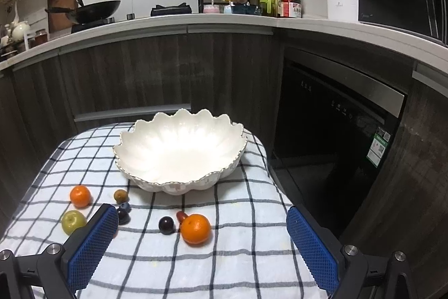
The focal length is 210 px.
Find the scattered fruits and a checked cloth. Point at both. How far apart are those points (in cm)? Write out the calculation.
Scattered fruits: at (195, 229), depth: about 27.4 cm
Checked cloth: at (166, 282), depth: about 23.0 cm
Offset in the image plane: about 7.6 cm
Depth offset = 27.4 - 23.0 = 4.4 cm
Distance = sqrt(offset in the image plane^2 + depth offset^2) = sqrt(7.6^2 + 4.4^2) = 8.8 cm
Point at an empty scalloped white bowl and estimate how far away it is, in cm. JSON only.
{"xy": [179, 147], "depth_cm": 50.7}
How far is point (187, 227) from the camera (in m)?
0.279
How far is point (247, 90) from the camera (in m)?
0.873
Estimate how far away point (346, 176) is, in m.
0.459
